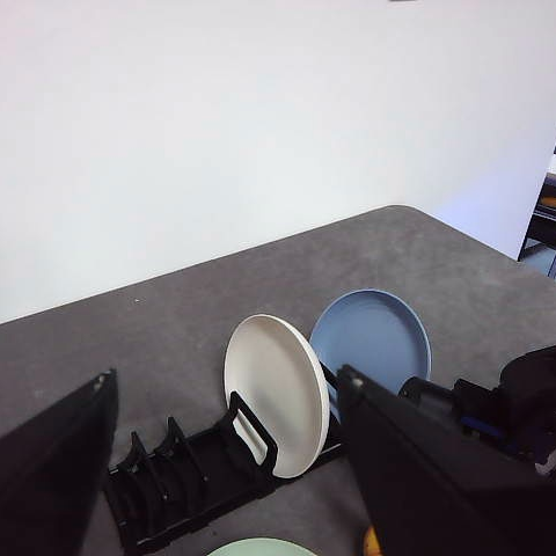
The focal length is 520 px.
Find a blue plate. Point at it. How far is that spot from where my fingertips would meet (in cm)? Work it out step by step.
Where the fingertips would meet: at (228, 385), depth ≈ 13.3 cm
Blue plate: at (367, 330), depth ≈ 74.0 cm
Ahead = object depth - fingertip depth = 74.0 - 13.3 = 60.7 cm
Right of the fingertips ≈ 19.5 cm
Down from the fingertips ≈ 4.6 cm
Total distance = √(ahead² + right² + down²) = √(60.7² + 19.5² + 4.6²) = 63.9 cm
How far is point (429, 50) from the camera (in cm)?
108.5
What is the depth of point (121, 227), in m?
0.955
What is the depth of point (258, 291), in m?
1.003
